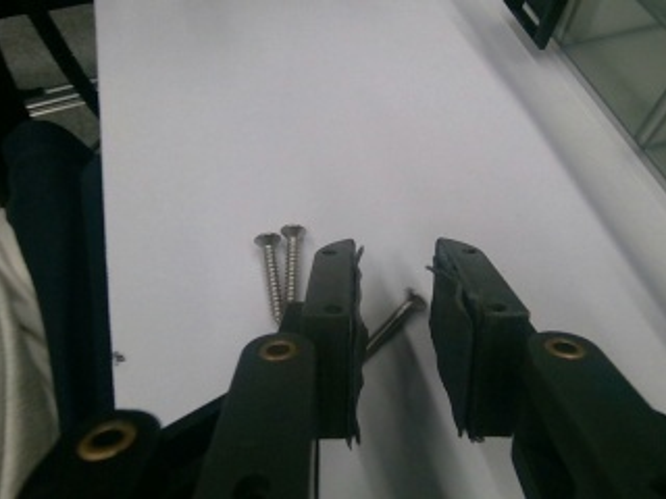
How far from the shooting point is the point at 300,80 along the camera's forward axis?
15.5cm

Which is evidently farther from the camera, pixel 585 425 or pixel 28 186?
pixel 28 186

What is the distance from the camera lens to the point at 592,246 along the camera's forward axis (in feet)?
0.374

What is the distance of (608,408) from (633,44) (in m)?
0.112

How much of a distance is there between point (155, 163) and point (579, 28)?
0.451 ft

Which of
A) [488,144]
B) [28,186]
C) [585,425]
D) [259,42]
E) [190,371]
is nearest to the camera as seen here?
[585,425]

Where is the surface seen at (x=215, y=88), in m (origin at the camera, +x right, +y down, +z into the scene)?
(-0.040, -0.055, 0.157)

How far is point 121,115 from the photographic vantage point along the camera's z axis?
15.4 cm

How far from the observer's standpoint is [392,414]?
0.099m

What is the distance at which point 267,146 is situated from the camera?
141mm

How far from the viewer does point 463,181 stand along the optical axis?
0.128m

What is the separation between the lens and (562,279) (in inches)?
4.34

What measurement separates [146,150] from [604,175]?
138 mm

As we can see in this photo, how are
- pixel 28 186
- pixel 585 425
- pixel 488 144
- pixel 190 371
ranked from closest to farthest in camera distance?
pixel 585 425 → pixel 190 371 → pixel 488 144 → pixel 28 186

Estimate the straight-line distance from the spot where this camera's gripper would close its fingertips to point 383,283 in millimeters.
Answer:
3

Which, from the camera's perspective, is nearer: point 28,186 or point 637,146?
point 637,146

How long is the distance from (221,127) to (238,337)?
0.072 metres

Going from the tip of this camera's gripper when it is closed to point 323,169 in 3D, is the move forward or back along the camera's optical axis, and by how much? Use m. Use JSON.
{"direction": "forward", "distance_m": 0.023}

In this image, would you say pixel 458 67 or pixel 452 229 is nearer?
pixel 452 229

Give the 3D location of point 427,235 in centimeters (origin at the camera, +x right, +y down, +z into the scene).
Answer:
(2.6, -0.4, 12.0)

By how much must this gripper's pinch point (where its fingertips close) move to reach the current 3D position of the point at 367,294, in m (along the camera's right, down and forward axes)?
(-0.006, 0.003, 0.002)

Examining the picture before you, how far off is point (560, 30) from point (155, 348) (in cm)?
15.5

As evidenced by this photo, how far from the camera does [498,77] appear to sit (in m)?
0.148

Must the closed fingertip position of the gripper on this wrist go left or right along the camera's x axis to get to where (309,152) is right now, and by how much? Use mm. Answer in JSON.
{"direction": "left", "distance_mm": 22}

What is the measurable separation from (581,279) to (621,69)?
0.207 ft

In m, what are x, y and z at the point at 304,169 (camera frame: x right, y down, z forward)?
(-0.008, -0.024, 0.135)

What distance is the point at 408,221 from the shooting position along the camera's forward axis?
0.404ft
